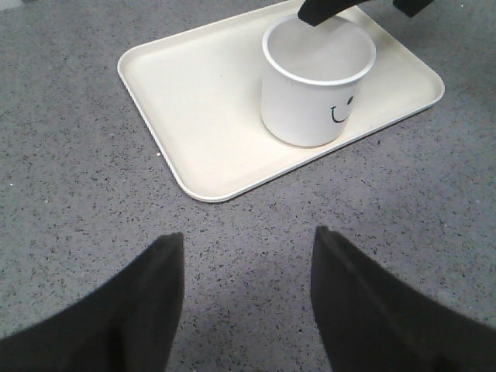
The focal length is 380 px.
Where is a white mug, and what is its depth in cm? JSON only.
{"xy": [318, 65], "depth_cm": 37.3}
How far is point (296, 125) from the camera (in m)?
0.34
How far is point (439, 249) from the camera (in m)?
0.31
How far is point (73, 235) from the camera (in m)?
0.31
